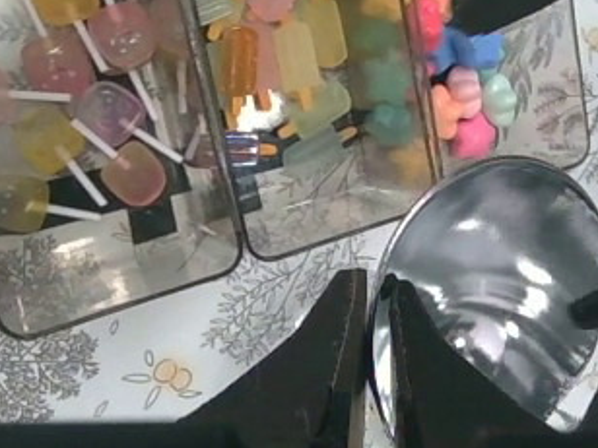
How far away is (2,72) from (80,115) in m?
0.029

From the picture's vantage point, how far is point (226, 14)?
29.5 cm

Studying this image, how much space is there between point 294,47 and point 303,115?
0.094ft

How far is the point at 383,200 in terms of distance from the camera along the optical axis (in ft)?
1.067

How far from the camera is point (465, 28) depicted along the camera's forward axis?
0.438 ft

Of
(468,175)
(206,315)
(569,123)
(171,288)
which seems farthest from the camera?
(569,123)

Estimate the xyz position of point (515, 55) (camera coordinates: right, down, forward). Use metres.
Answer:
(0.106, -0.083, 0.363)

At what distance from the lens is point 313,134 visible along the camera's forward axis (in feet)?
1.060

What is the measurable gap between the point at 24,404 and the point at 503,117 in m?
0.233

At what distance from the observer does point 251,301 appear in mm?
329

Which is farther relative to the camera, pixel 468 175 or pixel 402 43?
pixel 402 43

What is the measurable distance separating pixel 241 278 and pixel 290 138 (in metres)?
0.062

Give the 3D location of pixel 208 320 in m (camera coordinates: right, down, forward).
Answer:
(-0.037, 0.040, 0.323)

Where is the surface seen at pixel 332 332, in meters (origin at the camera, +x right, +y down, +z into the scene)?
(0.005, 0.016, 0.110)

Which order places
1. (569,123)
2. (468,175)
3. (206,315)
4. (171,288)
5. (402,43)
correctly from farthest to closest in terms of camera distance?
(569,123), (206,315), (402,43), (171,288), (468,175)

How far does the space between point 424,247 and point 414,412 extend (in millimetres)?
61

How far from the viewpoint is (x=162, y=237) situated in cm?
30.9

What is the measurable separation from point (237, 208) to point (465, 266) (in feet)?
0.408

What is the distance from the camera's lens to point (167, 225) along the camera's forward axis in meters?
0.309

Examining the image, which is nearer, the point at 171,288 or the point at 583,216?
the point at 583,216

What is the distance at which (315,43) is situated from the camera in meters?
0.312

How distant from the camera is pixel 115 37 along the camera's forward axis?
0.909 feet
